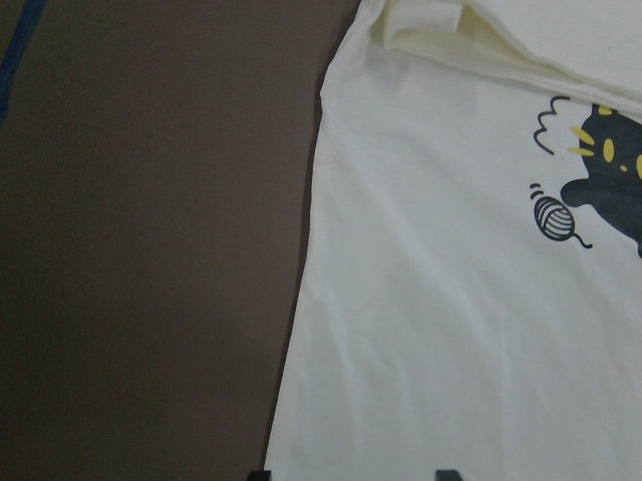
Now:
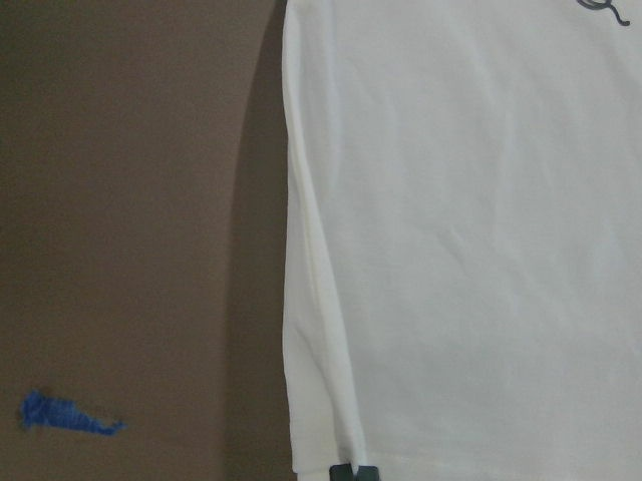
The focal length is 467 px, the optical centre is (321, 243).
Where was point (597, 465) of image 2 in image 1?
out of view
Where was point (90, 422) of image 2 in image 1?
out of view
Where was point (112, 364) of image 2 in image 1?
out of view
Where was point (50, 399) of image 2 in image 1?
out of view
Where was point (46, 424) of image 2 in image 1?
out of view
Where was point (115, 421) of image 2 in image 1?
out of view
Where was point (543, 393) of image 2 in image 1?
out of view
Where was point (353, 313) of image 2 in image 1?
out of view
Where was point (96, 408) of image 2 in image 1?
out of view
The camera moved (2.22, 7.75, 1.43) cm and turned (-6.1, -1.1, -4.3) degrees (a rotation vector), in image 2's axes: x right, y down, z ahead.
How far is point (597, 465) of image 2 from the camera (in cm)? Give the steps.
Match in image 1: out of view, so can't triangulate
Estimated depth ≈ 23.6 cm
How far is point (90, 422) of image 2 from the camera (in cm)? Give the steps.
Match in image 1: out of view, so can't triangulate
Estimated depth ≈ 17.8 cm
